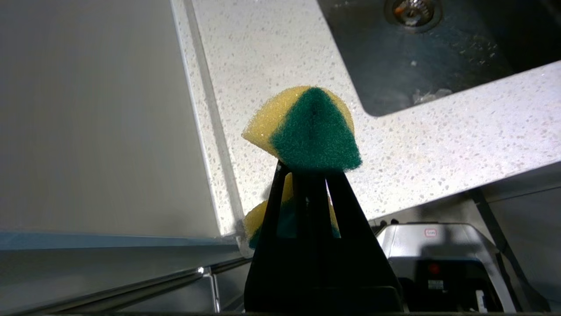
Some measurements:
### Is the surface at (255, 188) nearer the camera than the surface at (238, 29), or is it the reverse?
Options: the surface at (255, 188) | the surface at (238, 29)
the surface at (255, 188)

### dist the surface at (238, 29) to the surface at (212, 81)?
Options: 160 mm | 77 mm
77 mm

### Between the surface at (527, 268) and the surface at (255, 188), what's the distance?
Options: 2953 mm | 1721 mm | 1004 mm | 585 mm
1004 mm

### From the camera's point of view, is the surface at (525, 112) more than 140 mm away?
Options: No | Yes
Yes

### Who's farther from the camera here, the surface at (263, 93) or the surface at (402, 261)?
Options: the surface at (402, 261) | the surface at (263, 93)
the surface at (402, 261)

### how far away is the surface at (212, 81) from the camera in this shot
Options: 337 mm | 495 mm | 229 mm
337 mm

